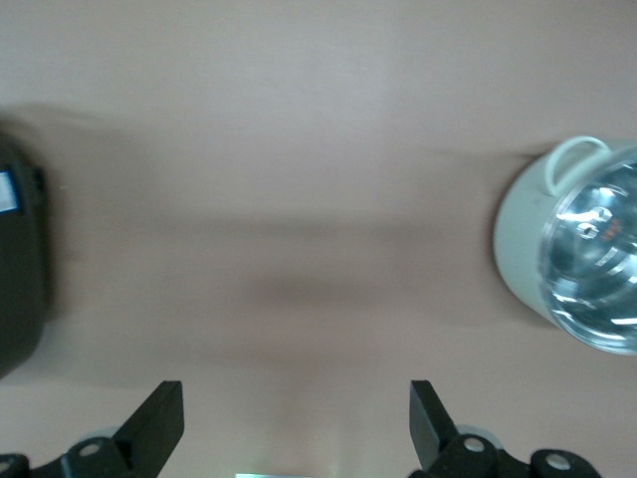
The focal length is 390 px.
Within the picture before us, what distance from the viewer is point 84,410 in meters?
0.624

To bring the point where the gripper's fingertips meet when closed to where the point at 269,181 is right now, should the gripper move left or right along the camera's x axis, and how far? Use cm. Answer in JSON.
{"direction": "left", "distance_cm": 6.2}

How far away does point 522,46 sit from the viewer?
49.2 centimetres

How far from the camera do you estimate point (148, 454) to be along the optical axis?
122mm

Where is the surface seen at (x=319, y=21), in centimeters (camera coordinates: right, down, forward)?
(-0.2, -28.1, 48.5)

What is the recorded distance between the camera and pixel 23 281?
1.587 ft

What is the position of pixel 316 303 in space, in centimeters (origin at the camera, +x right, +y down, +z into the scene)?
(-0.8, 8.9, 57.8)

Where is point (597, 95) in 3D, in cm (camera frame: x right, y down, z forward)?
(36.6, -19.6, 50.6)

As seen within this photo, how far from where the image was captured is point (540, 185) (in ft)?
1.451

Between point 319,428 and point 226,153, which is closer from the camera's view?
point 226,153

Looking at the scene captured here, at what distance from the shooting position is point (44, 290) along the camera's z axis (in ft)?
1.880

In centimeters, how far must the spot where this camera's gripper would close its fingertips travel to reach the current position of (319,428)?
52.6

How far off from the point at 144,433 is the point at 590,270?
0.564 meters

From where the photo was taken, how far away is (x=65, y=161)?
52.8cm

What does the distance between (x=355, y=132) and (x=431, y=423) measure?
1.471 ft

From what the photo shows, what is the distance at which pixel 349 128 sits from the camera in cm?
51.7

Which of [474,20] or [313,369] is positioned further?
[313,369]

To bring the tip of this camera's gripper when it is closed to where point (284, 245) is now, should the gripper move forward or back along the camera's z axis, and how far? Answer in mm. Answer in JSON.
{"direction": "forward", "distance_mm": 392}

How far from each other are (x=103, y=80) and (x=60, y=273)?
28.5cm

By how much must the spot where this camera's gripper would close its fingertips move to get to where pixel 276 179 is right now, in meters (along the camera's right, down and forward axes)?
(-0.052, -0.150, 0.369)

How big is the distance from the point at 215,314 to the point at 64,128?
0.329 metres

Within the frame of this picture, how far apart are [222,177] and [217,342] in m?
0.251

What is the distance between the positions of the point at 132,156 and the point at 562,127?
1.922 ft

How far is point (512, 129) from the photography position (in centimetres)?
51.7
